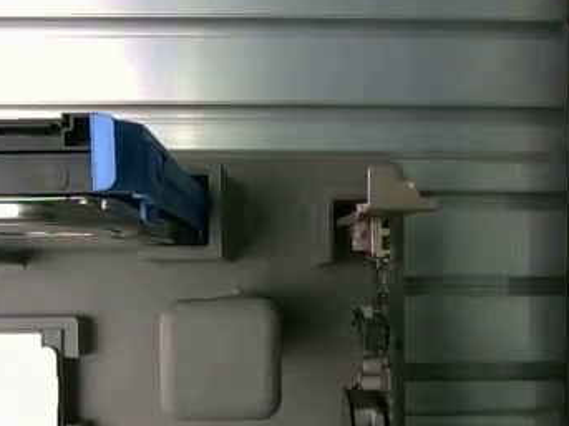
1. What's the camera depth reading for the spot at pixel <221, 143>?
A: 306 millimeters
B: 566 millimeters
A
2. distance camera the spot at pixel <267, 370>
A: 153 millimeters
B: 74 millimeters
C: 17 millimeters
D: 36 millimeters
A
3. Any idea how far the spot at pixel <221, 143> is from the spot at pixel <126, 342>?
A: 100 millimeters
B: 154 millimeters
A
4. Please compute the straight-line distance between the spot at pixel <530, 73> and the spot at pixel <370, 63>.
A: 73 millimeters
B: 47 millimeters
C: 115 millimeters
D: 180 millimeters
A
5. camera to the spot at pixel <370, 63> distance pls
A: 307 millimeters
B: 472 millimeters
A
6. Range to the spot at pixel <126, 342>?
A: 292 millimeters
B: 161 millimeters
A
